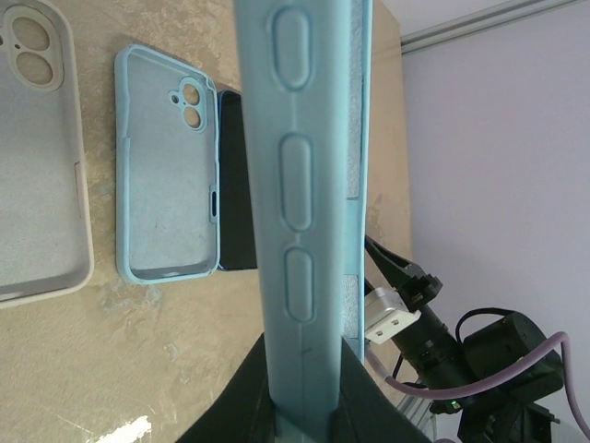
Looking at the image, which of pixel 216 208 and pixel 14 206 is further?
pixel 216 208

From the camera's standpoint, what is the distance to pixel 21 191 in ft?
0.58

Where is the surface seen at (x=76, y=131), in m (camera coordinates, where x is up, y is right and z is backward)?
(0.050, -0.121, -0.197)

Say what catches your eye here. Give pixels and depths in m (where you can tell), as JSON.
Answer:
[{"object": "clear case", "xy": [37, 166]}, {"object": "empty blue case", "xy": [168, 166], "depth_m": 0.246}, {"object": "held case", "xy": [304, 185], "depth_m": 0.046}]

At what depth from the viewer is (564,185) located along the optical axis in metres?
0.63

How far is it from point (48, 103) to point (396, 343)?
372mm

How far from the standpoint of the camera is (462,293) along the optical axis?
728 millimetres

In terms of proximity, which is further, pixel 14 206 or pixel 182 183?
pixel 182 183

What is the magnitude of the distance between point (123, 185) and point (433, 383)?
0.34m

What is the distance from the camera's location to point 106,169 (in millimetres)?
215

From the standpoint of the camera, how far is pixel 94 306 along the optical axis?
0.674 ft

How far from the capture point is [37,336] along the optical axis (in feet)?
0.59

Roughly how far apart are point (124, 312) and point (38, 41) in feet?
0.51

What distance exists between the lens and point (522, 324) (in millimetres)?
330

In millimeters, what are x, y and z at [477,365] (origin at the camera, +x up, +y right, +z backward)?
(-136, 174, -341)

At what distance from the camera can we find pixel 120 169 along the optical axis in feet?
0.71

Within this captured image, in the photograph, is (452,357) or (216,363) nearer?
(216,363)

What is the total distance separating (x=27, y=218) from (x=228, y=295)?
15.3 cm
